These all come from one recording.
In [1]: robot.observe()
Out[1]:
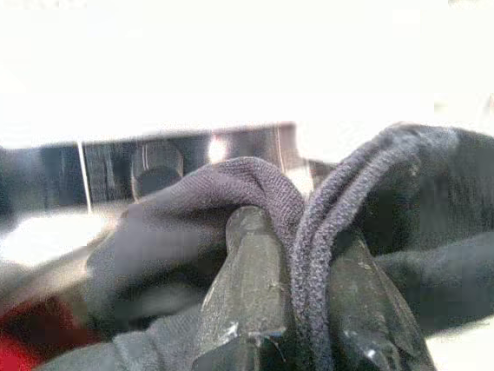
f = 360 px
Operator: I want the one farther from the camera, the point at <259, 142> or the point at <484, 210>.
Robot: The point at <259, 142>.
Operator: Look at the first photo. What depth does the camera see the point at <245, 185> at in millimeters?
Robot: 97 millimeters.
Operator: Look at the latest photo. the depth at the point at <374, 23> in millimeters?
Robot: 304 millimeters.
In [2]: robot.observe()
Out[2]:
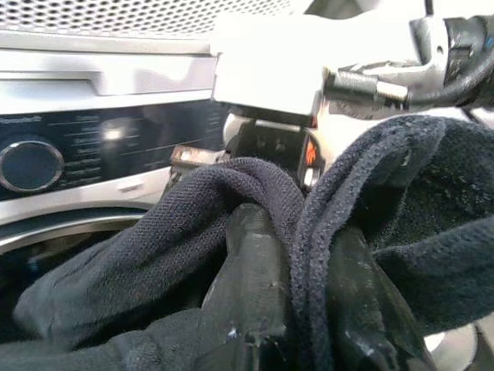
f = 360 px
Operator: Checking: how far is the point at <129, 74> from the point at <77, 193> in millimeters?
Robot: 141 millimeters.
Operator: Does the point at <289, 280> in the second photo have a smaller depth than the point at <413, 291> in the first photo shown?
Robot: Yep.
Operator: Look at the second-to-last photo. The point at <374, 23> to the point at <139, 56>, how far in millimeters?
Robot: 207 millimeters.
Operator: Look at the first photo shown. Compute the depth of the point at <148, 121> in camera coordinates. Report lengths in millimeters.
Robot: 284 millimeters.
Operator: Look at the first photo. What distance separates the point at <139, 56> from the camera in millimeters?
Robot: 223 millimeters.
